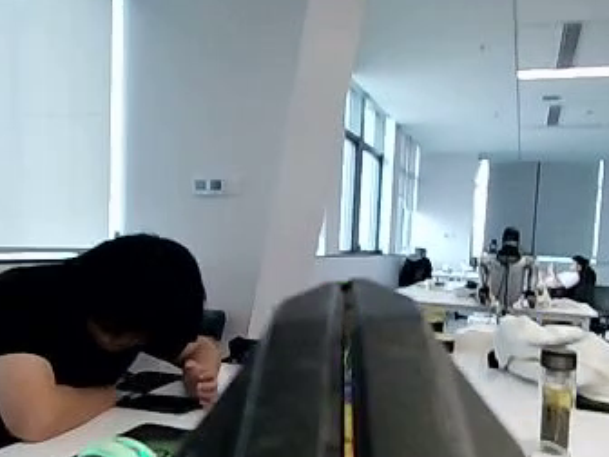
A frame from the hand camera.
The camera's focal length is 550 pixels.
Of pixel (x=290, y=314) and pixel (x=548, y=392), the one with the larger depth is pixel (x=548, y=392).
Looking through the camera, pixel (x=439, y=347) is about 7.3 centimeters away.
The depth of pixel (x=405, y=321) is 7.5 centimeters.
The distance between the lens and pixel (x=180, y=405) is 115.9 centimeters.
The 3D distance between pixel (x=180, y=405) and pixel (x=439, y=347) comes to 118.1 centimeters.
